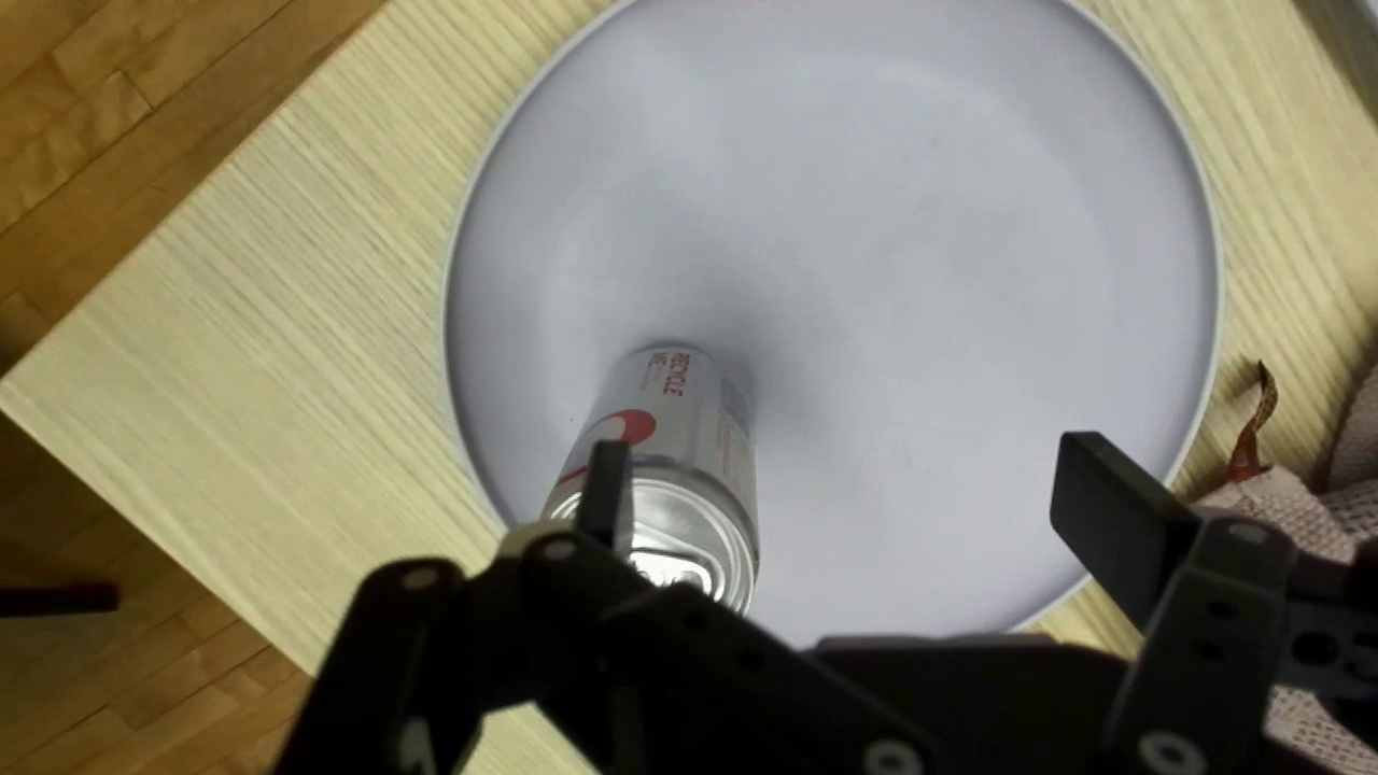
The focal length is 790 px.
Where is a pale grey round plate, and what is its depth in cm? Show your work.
Location: (915, 270)
Opposite edges: (444, 321), (1218, 321)
Span in pixels = 1218 − 444 = 774 px
Physical span ≈ 26.2 cm
Depth = focal length × physical span / span in pixels = 790 × 26.2 / 774 = 26.7 cm
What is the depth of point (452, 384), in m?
0.272
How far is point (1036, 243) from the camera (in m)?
0.269
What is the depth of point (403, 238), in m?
0.272
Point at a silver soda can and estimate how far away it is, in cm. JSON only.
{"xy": [689, 431], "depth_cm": 20.8}
